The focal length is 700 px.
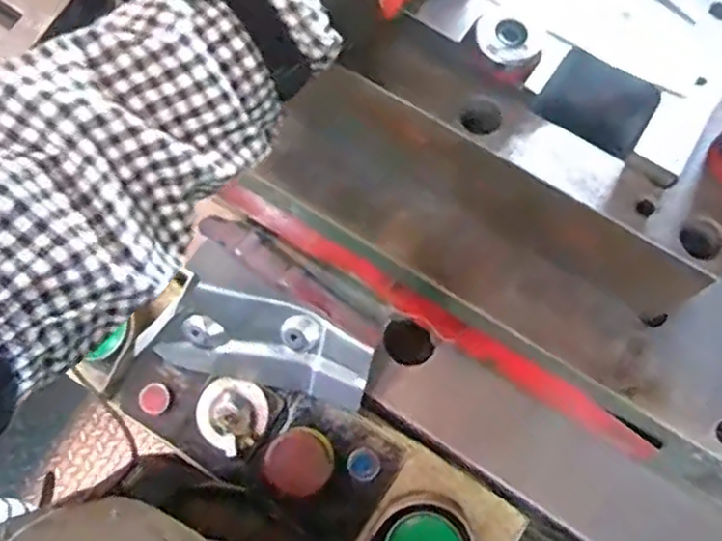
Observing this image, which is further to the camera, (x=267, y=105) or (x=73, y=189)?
(x=267, y=105)

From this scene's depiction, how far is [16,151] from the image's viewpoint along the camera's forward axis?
30.5 centimetres

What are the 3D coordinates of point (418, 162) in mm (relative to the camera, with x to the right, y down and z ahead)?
(45, -85, 548)

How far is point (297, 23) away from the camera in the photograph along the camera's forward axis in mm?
365

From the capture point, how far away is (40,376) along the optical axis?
300 millimetres

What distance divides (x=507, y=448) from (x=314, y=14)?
529 millimetres

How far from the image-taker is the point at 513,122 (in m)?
0.462

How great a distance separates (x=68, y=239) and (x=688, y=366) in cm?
44.6

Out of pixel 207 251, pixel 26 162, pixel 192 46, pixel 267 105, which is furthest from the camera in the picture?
pixel 207 251

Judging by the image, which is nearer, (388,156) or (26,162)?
(26,162)

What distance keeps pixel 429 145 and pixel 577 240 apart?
135 millimetres

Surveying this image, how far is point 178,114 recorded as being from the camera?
0.342 metres

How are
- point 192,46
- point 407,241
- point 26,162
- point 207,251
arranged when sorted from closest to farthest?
point 26,162
point 192,46
point 407,241
point 207,251

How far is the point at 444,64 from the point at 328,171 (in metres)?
0.149

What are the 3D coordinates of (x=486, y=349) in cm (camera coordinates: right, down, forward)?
(10.6, 6.6, 58.9)

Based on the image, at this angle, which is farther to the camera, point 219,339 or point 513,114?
point 219,339

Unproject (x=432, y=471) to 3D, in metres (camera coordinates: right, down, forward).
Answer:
(0.066, 0.186, 0.643)

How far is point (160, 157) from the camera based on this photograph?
32.7cm

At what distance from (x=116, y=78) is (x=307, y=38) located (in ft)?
0.329

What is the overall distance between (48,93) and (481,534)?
0.501 meters

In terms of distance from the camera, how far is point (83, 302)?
0.981 feet

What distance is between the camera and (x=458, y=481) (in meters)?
0.635

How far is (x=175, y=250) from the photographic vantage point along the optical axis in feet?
1.181
